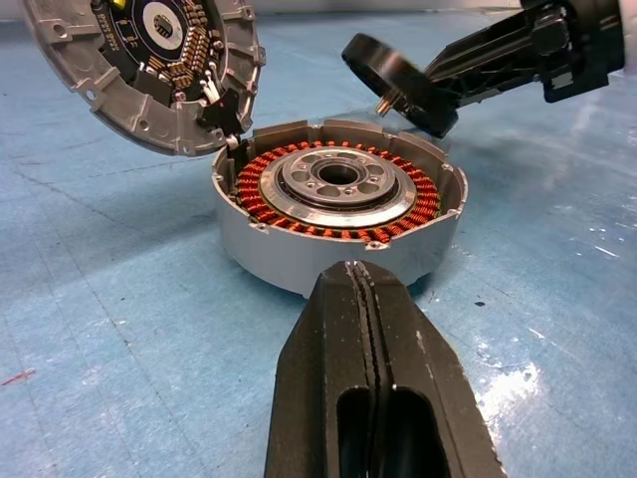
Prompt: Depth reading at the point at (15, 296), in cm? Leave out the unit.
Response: 13.0

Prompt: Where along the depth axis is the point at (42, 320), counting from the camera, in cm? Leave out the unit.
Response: 12.3

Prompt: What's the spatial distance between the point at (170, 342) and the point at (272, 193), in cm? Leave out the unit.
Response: 6.0

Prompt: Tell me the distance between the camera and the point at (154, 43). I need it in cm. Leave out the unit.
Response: 13.5

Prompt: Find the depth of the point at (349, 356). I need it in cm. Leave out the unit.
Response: 6.4

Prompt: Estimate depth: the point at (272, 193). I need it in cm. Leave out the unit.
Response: 14.2

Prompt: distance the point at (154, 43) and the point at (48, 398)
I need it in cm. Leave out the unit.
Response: 11.6

